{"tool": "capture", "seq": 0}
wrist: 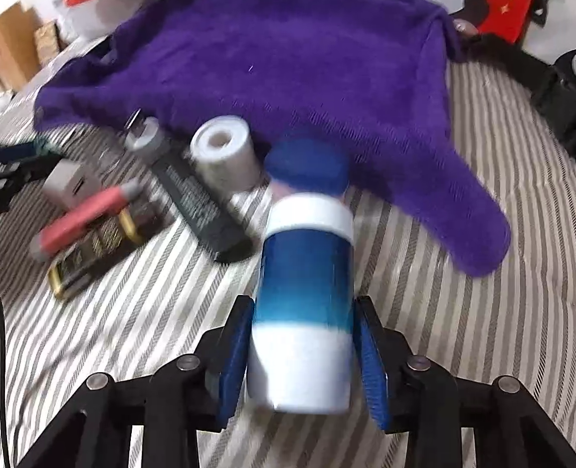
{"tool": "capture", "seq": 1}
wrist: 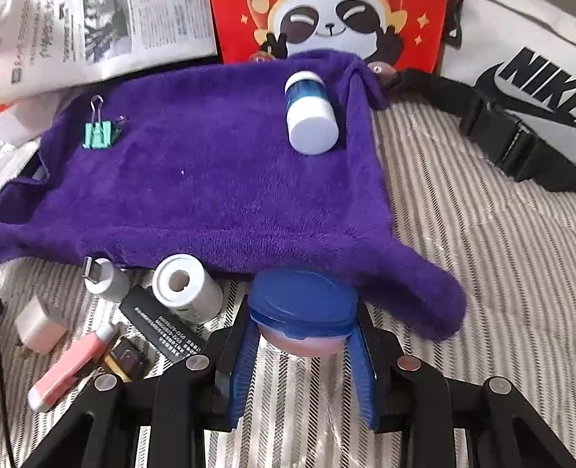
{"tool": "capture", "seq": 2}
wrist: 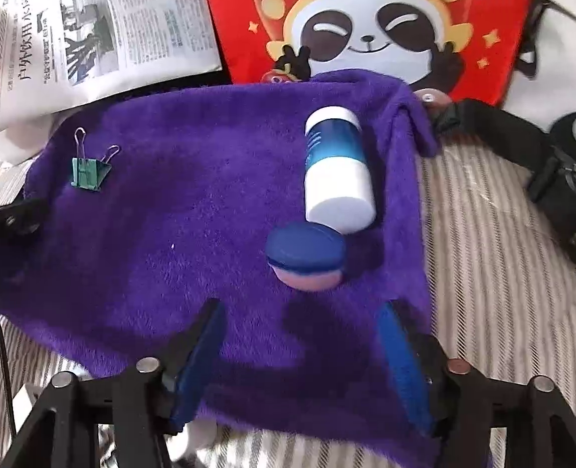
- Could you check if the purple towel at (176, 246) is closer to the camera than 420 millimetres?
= Yes.
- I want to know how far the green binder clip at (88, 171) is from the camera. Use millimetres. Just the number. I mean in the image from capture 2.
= 226
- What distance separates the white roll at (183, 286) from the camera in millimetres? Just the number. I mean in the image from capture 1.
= 152
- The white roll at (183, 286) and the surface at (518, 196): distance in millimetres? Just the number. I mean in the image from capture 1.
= 248
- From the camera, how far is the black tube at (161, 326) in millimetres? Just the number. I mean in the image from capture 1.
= 152
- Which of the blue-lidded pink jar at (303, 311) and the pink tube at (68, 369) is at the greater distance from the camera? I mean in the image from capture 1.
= pink tube
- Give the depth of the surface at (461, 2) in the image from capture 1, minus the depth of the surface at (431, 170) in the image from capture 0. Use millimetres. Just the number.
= 74
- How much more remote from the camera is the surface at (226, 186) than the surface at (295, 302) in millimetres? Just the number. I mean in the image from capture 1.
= 116
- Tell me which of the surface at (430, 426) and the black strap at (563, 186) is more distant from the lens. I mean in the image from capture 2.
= black strap at (563, 186)
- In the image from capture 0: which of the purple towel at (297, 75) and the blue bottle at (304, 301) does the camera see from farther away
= purple towel
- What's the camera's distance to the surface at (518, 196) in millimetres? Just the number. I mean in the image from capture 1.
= 195
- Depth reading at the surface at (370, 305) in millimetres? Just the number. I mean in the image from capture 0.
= 104
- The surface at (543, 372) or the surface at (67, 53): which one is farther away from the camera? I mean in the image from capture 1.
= surface at (67, 53)
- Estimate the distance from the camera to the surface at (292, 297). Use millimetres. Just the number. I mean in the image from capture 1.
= 100
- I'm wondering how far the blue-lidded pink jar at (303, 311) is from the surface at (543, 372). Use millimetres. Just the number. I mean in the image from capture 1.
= 152
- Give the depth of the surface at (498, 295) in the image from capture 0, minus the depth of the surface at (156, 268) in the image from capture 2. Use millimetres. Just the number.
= -61
